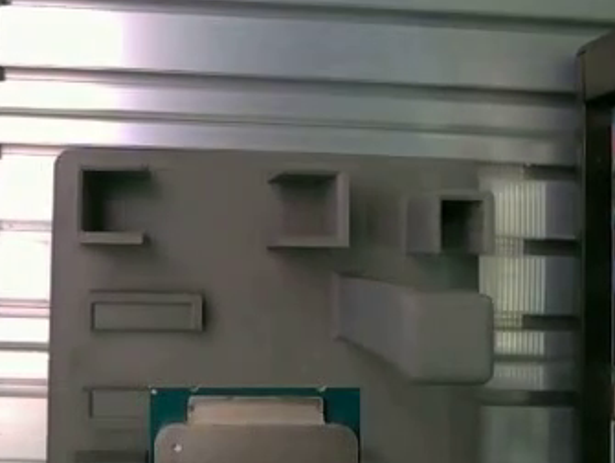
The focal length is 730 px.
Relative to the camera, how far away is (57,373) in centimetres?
34.8

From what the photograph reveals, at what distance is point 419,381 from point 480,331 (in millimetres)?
25

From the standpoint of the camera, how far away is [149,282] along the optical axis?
1.176ft

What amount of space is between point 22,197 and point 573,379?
302mm

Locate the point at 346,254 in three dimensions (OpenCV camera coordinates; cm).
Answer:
(1.9, 1.2, 37.7)

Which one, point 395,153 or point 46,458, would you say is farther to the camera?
point 395,153

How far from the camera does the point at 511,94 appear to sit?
15.82 inches

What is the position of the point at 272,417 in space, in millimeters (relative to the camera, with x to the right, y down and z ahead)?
(-8, 40, 157)

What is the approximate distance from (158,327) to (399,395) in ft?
0.418

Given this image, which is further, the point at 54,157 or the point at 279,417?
the point at 54,157

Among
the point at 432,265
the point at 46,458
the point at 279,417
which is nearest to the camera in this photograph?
the point at 279,417

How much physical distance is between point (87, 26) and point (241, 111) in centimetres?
9.1

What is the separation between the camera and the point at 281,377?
0.370 meters

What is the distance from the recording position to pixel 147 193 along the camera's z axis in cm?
35.9

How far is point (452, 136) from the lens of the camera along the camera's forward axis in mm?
395

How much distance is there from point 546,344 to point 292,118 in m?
0.178

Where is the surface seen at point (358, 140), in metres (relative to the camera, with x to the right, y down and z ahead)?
(0.026, -0.048, 0.386)

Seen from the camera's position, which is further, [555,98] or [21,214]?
[555,98]

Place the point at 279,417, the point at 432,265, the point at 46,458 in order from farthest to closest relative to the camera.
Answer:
the point at 432,265 → the point at 46,458 → the point at 279,417

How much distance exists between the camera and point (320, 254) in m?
0.374

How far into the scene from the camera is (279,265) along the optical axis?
370mm

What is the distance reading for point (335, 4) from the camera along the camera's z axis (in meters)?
0.384
